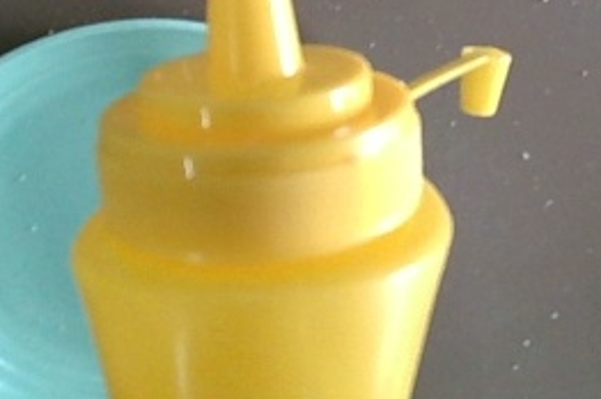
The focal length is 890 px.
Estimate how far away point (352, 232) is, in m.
0.094
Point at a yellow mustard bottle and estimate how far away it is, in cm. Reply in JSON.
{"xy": [258, 257], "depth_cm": 8.9}
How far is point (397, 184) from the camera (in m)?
0.099
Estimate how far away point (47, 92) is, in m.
0.319
